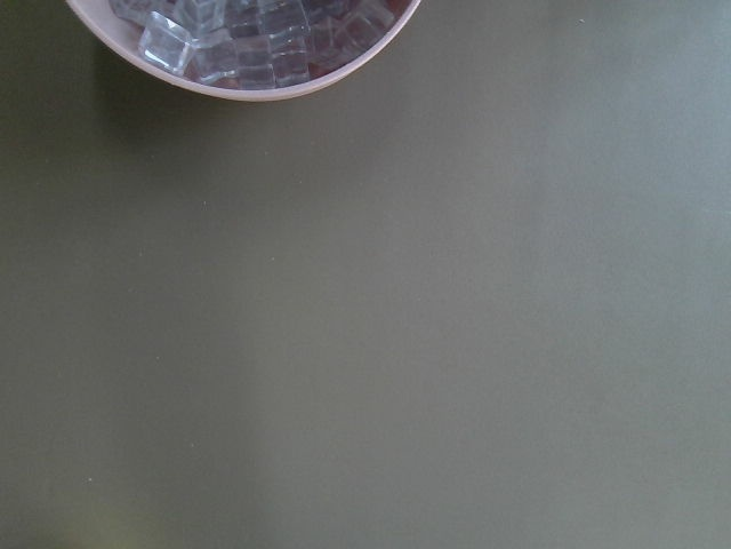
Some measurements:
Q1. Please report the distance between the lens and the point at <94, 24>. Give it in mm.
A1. 258 millimetres

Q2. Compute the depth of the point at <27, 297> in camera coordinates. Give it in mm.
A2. 351 millimetres

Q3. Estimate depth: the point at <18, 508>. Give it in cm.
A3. 35.8 centimetres

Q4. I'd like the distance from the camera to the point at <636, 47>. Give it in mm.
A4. 379 millimetres

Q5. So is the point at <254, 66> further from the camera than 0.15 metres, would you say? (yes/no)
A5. yes

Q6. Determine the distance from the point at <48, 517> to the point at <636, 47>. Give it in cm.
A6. 52.9 centimetres

